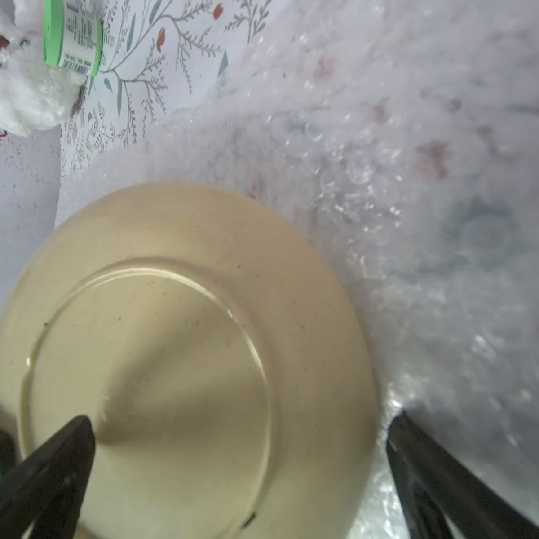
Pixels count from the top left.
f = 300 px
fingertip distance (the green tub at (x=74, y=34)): 42.3 cm.
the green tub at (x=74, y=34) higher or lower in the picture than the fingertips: Higher.
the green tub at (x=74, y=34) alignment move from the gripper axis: Left: 19.1 cm / up: 15.4 cm.
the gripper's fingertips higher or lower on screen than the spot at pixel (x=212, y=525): Higher.
